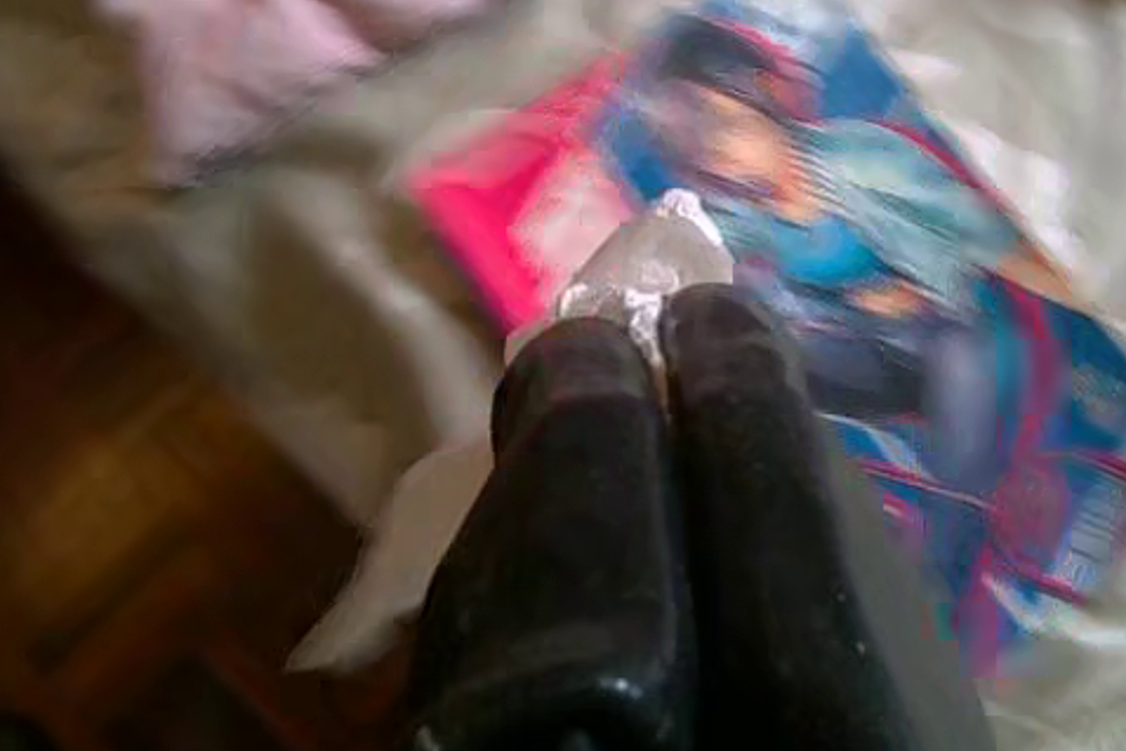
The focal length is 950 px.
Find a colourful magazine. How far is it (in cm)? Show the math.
Location: (1021, 453)
Edges: (598, 65), (1041, 618)
Span in pixels = √((1041 − 598)² + (618 − 65)²) = 709 px
Physical span ≈ 21.3 cm
Distance = focal length × physical span / span in pixels = 950 × 21.3 / 709 = 28.5 cm
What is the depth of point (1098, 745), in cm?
28.7
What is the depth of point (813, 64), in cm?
30.5
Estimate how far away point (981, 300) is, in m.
0.293
